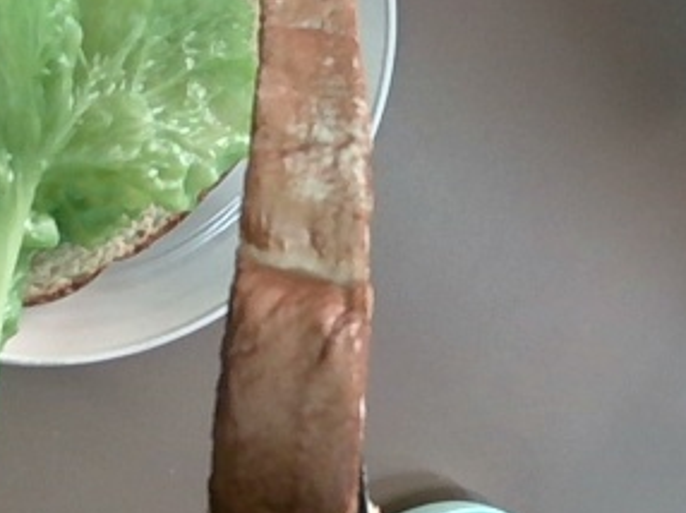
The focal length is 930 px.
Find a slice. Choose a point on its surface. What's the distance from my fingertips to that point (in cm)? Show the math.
Where the fingertips would meet: at (302, 505), depth ~ 16.4 cm
Slice: at (301, 298), depth ~ 10.9 cm
Ahead = object depth - fingertip depth = 10.9 - 16.4 = -5.5 cm
Right of the fingertips ~ 0.3 cm
Down from the fingertips ~ -4.5 cm
Total distance = sqrt(ahead**2 + right**2 + down**2) = sqrt((-5.5)**2 + 0.3**2 + (-4.5)**2) = 7.1 cm
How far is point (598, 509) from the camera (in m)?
0.63
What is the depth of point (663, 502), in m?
0.69
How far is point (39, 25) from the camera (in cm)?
23.8
